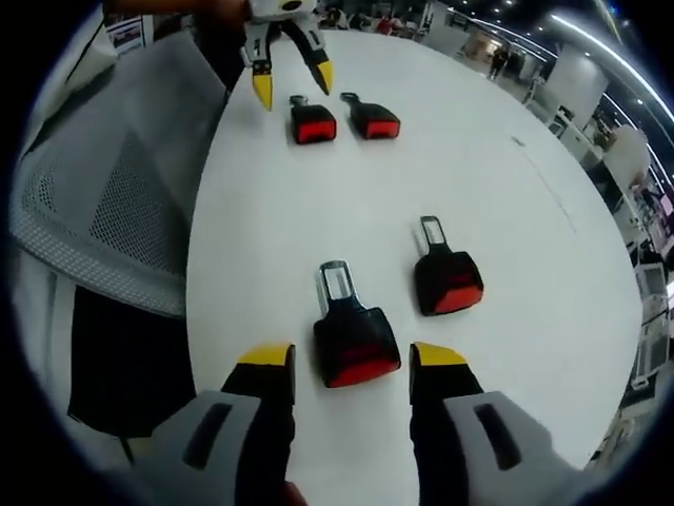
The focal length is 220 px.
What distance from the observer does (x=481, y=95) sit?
1.668 feet

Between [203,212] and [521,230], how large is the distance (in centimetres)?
38.3

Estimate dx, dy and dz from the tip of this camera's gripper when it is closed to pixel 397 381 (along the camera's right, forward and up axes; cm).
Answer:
(3.5, 1.3, -2.9)

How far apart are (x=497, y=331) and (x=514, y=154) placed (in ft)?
1.413

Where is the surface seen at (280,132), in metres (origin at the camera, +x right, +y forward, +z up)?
(-0.085, 0.262, 0.165)

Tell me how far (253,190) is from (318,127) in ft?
0.353

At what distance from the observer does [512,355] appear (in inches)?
5.97

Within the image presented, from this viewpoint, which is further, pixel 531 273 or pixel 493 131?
pixel 493 131

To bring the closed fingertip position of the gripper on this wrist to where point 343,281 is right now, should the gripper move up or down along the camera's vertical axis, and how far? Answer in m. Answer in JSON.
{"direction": "up", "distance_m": 0.041}

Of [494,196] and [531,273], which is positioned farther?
[494,196]

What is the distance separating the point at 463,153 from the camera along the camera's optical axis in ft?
0.983

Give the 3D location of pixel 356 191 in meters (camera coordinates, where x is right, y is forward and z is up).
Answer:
(0.013, 0.219, 0.063)

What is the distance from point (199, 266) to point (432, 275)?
0.188 metres

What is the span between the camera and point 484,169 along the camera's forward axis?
0.288 metres

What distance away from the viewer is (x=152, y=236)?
0.155 metres

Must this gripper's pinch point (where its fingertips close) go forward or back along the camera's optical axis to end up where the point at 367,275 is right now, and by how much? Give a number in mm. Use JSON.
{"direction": "forward", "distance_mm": 50}

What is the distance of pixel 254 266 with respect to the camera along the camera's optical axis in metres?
0.168

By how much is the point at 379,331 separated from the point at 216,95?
47.0 cm

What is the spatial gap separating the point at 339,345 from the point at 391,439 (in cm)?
8.5

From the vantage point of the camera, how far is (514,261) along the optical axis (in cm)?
20.4

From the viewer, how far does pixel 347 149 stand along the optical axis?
10.04 inches

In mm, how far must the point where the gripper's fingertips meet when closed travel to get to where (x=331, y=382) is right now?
21

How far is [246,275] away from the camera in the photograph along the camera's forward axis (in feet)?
0.535

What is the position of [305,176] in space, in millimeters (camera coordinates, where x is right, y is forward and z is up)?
(-39, 222, 81)

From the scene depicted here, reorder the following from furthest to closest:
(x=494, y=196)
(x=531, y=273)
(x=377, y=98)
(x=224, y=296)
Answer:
1. (x=377, y=98)
2. (x=494, y=196)
3. (x=531, y=273)
4. (x=224, y=296)

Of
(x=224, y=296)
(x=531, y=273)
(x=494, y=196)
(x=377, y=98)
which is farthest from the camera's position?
(x=377, y=98)

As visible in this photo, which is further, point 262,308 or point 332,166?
point 332,166
